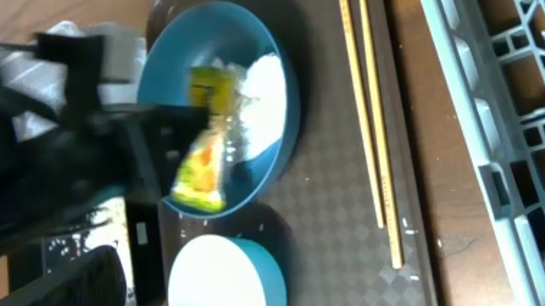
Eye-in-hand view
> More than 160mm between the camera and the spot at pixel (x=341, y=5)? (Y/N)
Y
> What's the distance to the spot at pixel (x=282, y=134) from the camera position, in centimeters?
39.4cm
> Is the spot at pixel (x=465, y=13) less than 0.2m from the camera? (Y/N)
N
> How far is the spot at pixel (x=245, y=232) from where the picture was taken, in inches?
18.6in
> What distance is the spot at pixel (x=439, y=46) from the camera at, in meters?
0.254m
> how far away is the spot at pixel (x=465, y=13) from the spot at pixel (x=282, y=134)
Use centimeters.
17.6cm
